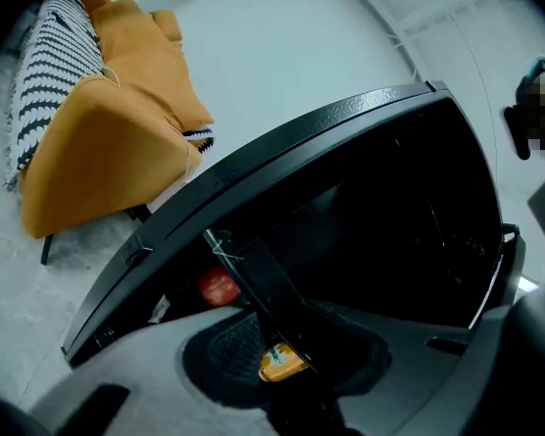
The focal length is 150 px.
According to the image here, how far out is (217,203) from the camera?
0.087 metres

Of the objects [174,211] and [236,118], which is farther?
[236,118]

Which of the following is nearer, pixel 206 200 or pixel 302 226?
pixel 206 200

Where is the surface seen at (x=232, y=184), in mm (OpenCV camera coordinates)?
(-24, -20, 89)

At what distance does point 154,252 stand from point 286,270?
0.335m

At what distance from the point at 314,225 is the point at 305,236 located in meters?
0.038

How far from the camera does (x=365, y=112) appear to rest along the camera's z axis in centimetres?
9.3

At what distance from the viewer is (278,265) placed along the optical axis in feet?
1.214

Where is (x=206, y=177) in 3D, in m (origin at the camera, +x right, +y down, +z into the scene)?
(-0.041, -0.025, 0.088)

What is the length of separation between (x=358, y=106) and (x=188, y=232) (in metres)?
0.156

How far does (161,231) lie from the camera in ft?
0.279

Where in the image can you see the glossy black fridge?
(400,210)

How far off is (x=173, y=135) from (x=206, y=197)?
460 millimetres

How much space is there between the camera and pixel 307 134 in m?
0.090

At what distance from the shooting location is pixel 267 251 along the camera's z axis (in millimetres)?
366

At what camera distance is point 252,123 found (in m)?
0.702

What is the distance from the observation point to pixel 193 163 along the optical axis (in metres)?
0.628

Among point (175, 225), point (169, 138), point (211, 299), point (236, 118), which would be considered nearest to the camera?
point (175, 225)
